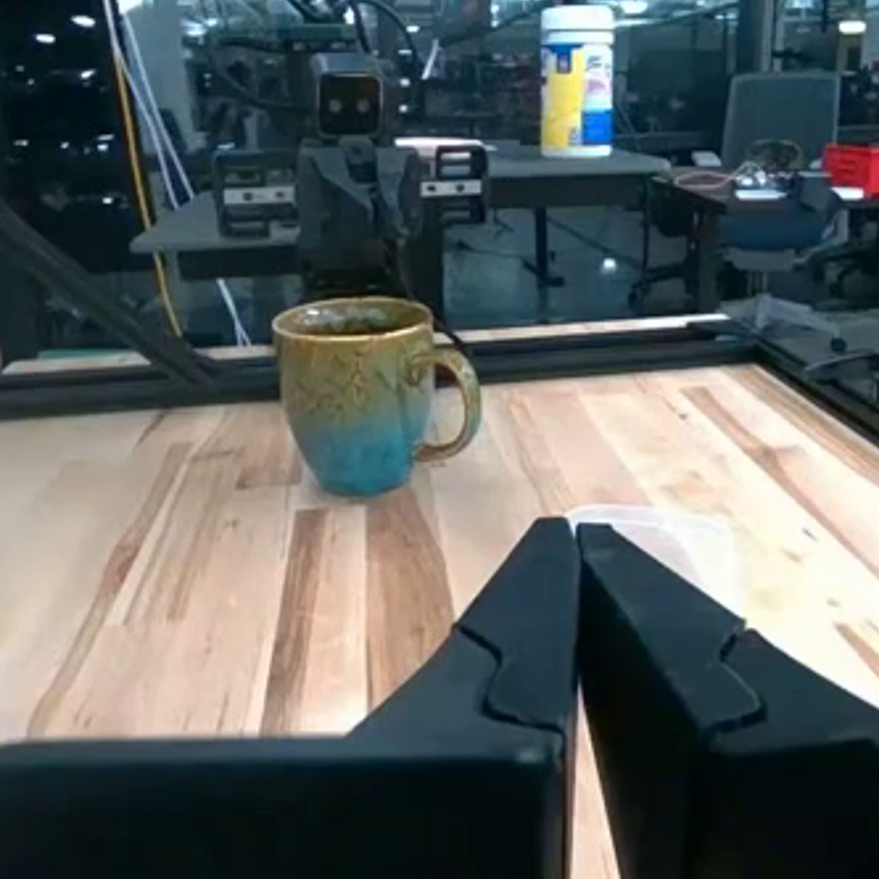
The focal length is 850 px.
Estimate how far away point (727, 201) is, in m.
2.61
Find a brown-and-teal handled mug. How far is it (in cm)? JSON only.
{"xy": [362, 355], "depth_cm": 50.2}
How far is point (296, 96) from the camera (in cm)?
61.3
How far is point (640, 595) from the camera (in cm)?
8.1
